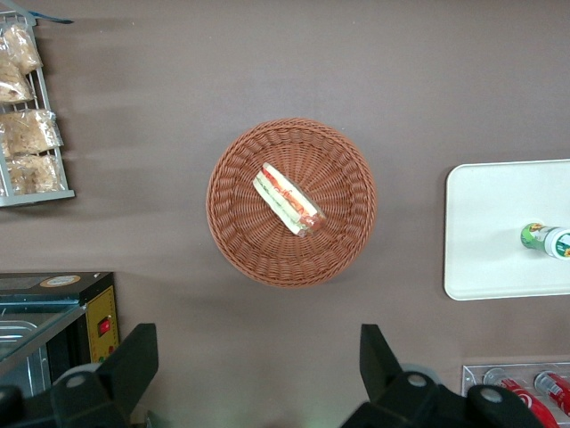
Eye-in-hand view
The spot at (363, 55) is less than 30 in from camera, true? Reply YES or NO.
YES
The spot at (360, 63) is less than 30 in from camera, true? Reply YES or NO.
YES
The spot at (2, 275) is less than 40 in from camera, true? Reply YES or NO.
YES
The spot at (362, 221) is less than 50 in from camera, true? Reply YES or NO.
YES
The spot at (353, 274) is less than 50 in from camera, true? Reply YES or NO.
YES
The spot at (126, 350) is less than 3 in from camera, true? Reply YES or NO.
NO
